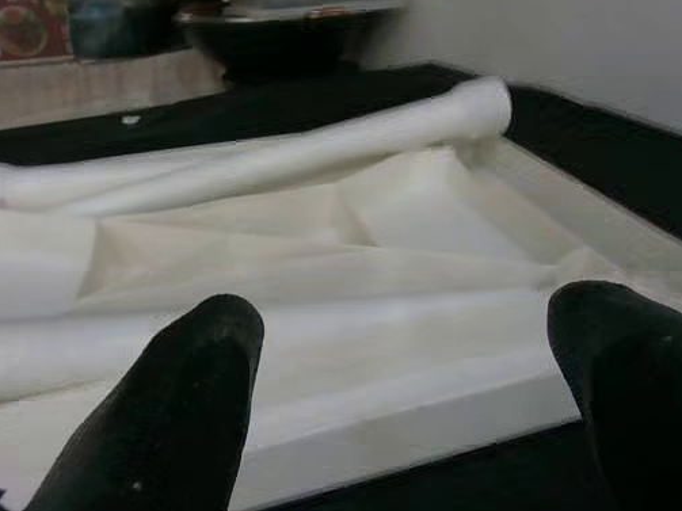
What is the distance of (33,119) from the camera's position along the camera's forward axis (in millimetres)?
1041

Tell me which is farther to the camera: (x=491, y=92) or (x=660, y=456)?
(x=491, y=92)

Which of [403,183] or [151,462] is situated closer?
[151,462]

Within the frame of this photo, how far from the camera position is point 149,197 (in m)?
0.41

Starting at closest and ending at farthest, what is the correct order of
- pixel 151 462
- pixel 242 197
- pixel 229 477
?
pixel 151 462
pixel 229 477
pixel 242 197

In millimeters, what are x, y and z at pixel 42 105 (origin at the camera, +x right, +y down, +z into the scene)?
(-547, -277, 1038)

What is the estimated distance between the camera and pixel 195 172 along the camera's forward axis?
417mm

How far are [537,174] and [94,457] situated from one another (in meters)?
0.40

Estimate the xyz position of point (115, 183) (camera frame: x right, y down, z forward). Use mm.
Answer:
(-167, -54, 420)

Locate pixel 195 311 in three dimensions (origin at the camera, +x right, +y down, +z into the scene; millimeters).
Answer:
(-24, 9, 92)

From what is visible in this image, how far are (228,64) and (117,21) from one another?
29.8cm

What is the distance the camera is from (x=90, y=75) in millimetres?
1050

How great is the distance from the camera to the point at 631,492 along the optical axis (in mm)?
75

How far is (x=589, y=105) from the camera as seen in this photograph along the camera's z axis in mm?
642

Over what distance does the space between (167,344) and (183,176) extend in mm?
356

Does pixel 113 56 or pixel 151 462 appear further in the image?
pixel 113 56

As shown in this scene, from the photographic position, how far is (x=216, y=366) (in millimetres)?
79

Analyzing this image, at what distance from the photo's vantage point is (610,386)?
0.255 feet

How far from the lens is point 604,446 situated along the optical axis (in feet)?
0.27

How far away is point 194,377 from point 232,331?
16mm

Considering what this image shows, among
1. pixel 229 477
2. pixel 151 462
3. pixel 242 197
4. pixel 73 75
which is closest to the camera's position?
pixel 151 462

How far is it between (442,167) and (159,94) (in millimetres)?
825
